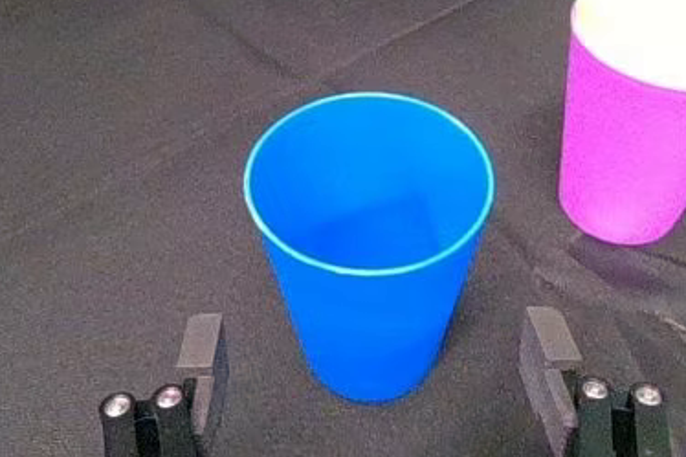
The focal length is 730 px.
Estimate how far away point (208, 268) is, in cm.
26.5
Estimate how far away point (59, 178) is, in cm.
30.2
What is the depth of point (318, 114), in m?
0.205
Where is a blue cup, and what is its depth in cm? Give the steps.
Pixel: (367, 188)
Edges: (335, 98), (436, 358)
Apparent span = √((436 − 335)² + (358 − 98)²) = 279 px
Actual span ≈ 8.2 cm
Depth = focal length × actual span ÷ apparent span = 730 × 8.2 ÷ 279 = 21.5 cm
